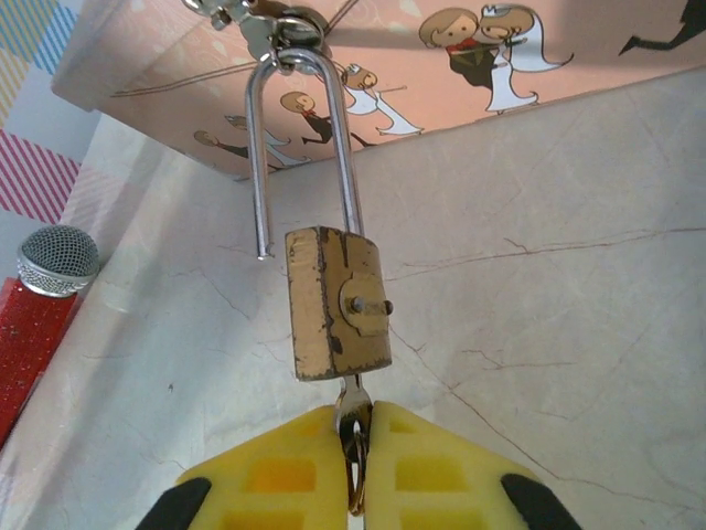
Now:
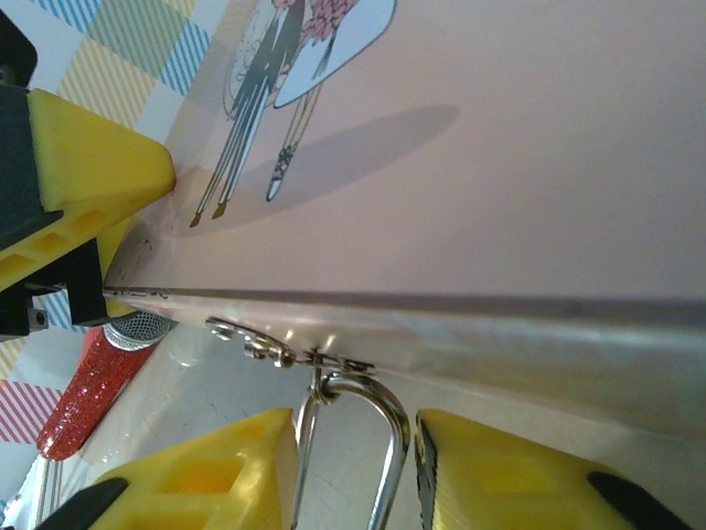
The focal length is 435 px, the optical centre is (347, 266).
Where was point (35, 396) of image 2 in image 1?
out of view
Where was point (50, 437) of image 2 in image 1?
out of view
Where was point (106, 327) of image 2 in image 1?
[24, 270]
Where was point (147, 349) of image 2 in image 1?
[75, 299]
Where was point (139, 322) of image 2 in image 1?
[66, 257]
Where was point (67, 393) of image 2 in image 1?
out of view
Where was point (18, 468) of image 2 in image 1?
out of view
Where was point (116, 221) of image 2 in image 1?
out of view
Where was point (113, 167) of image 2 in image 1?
out of view
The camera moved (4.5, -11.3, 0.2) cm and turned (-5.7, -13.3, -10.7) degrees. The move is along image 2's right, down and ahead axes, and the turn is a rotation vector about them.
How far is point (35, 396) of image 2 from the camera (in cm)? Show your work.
In image 1: out of view, so can't triangulate
Depth ≈ 58.3 cm
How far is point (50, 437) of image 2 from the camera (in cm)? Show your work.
In image 1: out of view, so can't triangulate
Depth ≈ 41.7 cm
